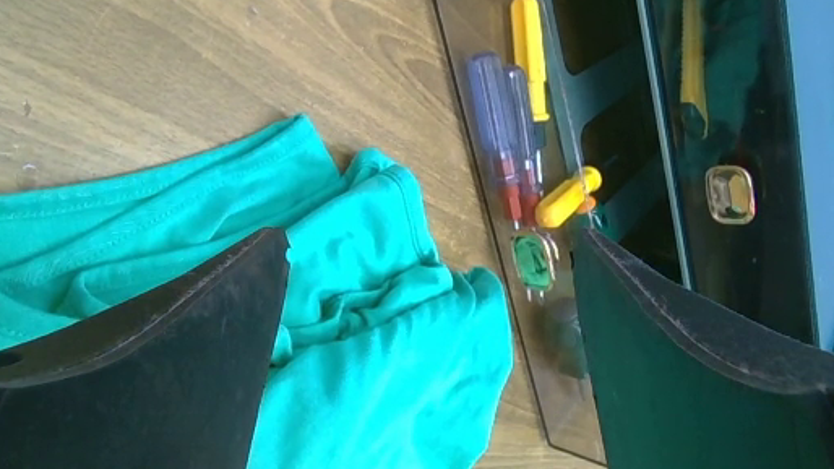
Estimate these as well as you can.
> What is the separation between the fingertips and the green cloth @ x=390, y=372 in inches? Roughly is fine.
5
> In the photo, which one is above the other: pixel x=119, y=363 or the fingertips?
the fingertips
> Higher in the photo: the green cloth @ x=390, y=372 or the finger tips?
the finger tips
